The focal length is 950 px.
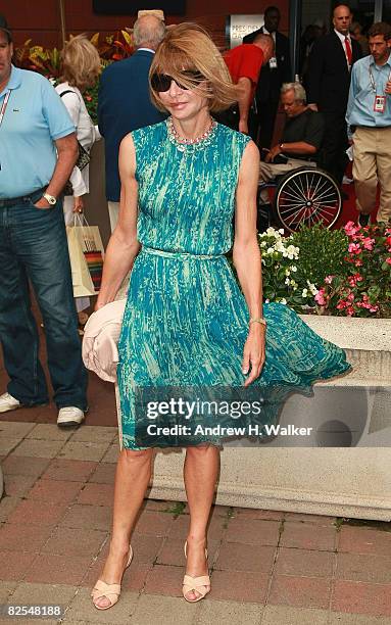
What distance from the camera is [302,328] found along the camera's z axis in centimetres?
371

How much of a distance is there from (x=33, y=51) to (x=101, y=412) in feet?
16.4

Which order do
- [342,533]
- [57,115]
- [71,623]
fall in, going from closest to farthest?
[71,623] → [342,533] → [57,115]

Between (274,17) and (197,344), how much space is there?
1030 cm

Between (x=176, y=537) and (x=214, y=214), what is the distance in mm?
1467

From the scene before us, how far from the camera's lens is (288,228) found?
9.19 meters

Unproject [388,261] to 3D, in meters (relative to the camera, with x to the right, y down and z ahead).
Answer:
(0.89, -0.23, 4.37)

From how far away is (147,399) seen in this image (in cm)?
346

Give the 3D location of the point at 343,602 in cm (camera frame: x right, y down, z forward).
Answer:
(56, 109, 358)

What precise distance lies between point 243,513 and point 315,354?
996 millimetres

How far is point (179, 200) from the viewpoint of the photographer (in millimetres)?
3455

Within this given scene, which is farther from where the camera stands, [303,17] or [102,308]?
[303,17]

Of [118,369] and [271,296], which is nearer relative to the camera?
[118,369]

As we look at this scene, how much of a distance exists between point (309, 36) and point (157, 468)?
12.3 metres

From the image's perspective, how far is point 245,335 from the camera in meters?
3.51

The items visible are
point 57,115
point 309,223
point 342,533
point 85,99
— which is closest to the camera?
point 342,533

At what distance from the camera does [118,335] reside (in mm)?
3557

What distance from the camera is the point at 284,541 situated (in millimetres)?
4051

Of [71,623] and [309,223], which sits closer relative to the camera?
[71,623]

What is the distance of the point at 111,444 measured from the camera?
199 inches

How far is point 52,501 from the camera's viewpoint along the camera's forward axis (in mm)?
4430

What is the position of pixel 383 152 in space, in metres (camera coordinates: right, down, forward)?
(1.81, -1.54, 9.19)

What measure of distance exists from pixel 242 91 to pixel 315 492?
178 cm
